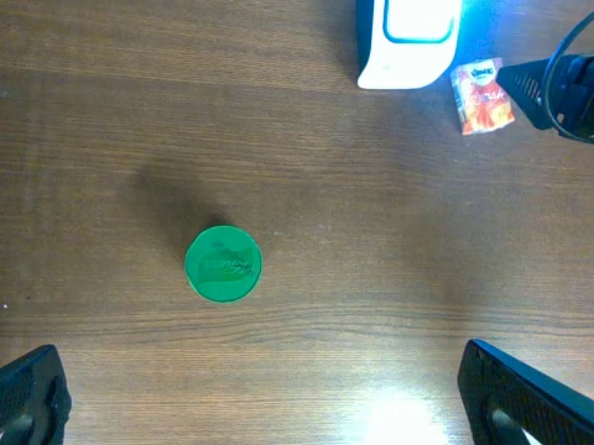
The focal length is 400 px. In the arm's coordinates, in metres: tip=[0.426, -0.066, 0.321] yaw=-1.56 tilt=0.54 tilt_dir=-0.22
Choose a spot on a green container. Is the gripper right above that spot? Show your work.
Green container: pixel (223, 265)
Where the gripper would land: (222, 281)
Gap right in the image ≈ 0.000 m
Gap up in the image ≈ 0.014 m
Image right, in the arm's axes = (cos(yaw), sin(yaw)) = (cos(-1.56), sin(-1.56)) = (0.011, -1.000)
Image up, in the arm's axes = (-sin(yaw), cos(yaw)) = (1.000, 0.011)
Move = gap right · image right + gap up · image up = 0.000 · (0.011, -1.000) + 0.014 · (1.000, 0.011) = (0.014, 0.000) m
Goal = tip + move = (0.426, -0.066) + (0.014, 0.000) = (0.440, -0.066) m
Distance to move = √(0.014² + 0.000²) = 0.014 m
Lined up (within 0.02 m)? 0.014 < 0.02, so yes
